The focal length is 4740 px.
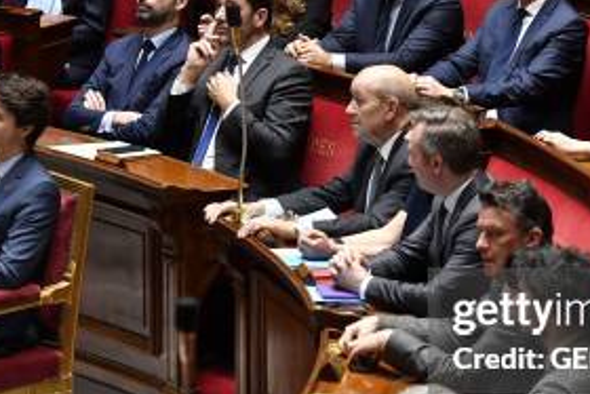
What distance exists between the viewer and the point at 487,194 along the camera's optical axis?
811cm

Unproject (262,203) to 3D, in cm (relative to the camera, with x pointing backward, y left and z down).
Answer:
(-1030, 7, 1)

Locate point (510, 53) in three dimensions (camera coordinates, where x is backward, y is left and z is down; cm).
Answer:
(-1102, -50, -33)

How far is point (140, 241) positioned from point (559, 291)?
3367 mm

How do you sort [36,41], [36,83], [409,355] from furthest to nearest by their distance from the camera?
[36,41] > [36,83] > [409,355]

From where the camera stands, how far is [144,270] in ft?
35.6

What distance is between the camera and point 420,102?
983cm

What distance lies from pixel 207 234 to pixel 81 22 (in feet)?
8.36

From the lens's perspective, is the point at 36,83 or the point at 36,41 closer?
the point at 36,83

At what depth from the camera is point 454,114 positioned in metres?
8.80

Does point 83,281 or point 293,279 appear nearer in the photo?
point 293,279

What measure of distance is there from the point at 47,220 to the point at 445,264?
1735 millimetres

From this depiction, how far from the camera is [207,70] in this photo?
11422mm

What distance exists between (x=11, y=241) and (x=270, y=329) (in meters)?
0.68

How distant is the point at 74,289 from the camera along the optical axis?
412 inches

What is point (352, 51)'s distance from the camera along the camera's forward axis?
464 inches

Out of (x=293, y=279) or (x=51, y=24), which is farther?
(x=51, y=24)

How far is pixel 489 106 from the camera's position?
10.9 meters

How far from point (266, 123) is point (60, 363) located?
2.51 feet

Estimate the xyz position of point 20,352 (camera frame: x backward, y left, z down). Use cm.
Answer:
(-1053, 61, 35)

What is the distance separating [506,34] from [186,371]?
4.97 m

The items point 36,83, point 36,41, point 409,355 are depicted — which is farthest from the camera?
point 36,41

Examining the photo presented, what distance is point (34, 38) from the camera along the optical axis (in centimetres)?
1252
